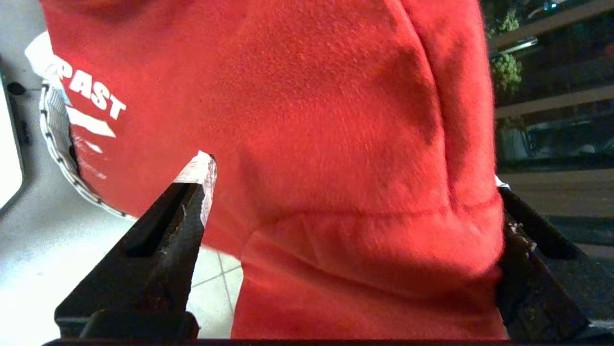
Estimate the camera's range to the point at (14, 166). Maybe 51.1 centimeters.
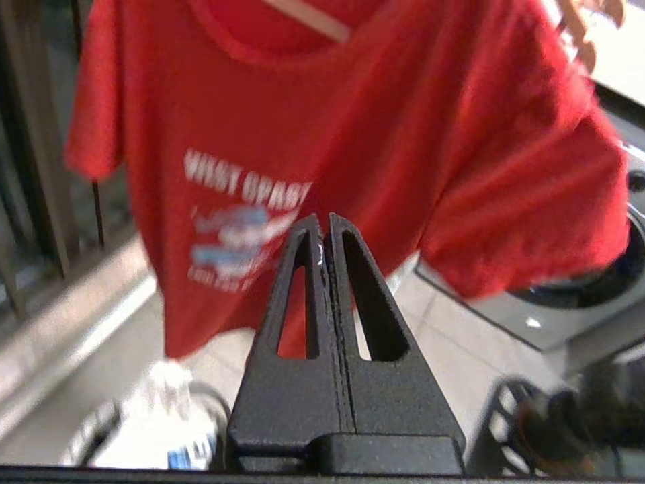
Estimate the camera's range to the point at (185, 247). Maybe 55.0 centimeters.
